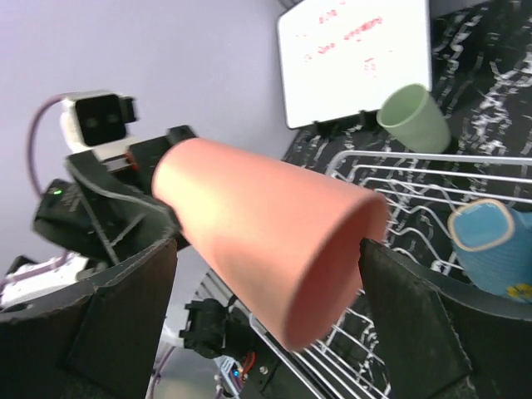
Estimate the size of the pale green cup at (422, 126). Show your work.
Actual span: about 12.0 cm
Opposite edges: (391, 95), (445, 149)
Apparent span = sqrt((445 - 391)^2 + (149 - 95)^2) = 76 px
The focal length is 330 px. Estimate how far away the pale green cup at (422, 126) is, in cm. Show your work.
Depth = focal length * actual span / apparent span = 330 * 12.0 / 76 = 52.1 cm
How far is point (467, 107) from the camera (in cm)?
52.0
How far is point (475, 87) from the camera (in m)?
0.528
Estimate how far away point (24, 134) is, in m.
0.658
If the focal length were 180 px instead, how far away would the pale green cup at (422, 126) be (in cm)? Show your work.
Depth = focal length * actual span / apparent span = 180 * 12.0 / 76 = 28.4 cm
